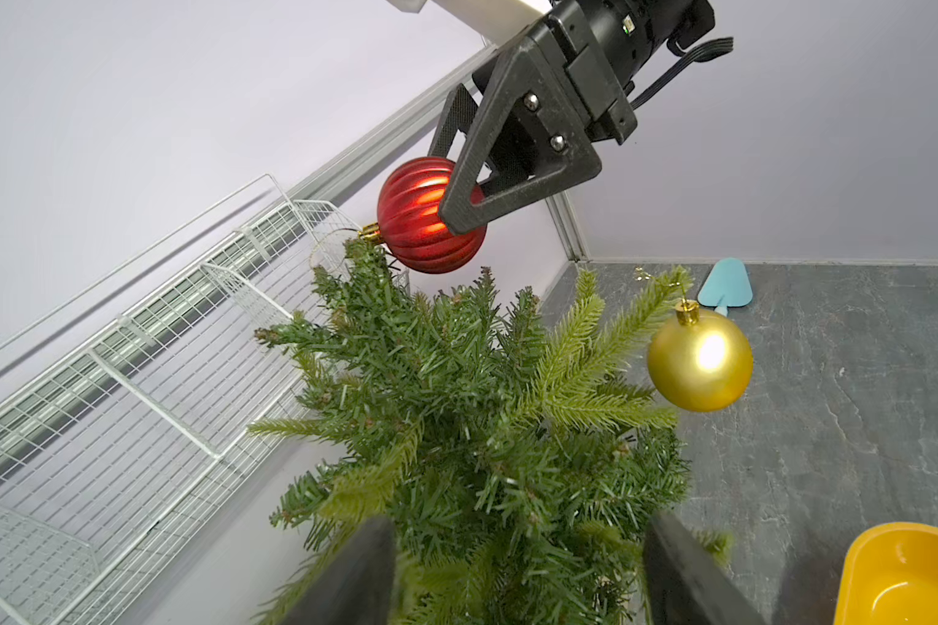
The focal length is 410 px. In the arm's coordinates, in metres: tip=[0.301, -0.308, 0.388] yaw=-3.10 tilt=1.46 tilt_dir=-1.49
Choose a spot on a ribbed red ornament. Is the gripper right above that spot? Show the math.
Ribbed red ornament: pixel (417, 221)
Spot straight below the gripper: below the picture
Offset right in the picture ≈ -0.031 m
Offset up in the picture ≈ 0.127 m
Picture right, in the arm's axes = (cos(yaw), sin(yaw)) = (cos(-3.10), sin(-3.10)) = (-0.999, -0.042)
Picture up, in the arm's axes = (-sin(yaw), cos(yaw)) = (0.042, -0.999)
Move = offset right × picture right + offset up × picture up = -0.031 × (-0.999, -0.042) + 0.127 × (0.042, -0.999) = (0.036, -0.126) m
Target = tip + move = (0.301, -0.308) + (0.036, -0.126) = (0.337, -0.434) m
Distance to move = √(0.036² + (-0.126)²) = 0.131 m
Lined up (within 0.02 m)? 0.131 ≥ 0.02, so no
